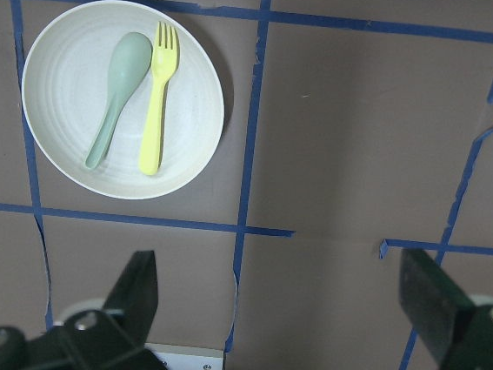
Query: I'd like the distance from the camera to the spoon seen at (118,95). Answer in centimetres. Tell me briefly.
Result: From the lens, the spoon seen at (118,95) is about 40.7 centimetres away.
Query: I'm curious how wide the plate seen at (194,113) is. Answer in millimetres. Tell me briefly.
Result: Side to side, the width of the plate seen at (194,113) is about 198 millimetres.
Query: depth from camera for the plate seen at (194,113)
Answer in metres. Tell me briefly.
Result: The plate seen at (194,113) appears at a camera distance of 0.424 metres.
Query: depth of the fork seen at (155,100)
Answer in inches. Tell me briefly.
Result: Along the camera's viewing axis, the fork seen at (155,100) is 16.1 inches out.
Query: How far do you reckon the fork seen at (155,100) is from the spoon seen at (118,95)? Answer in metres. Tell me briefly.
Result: Going straight from the fork seen at (155,100) to the spoon seen at (118,95) covers 0.036 metres.
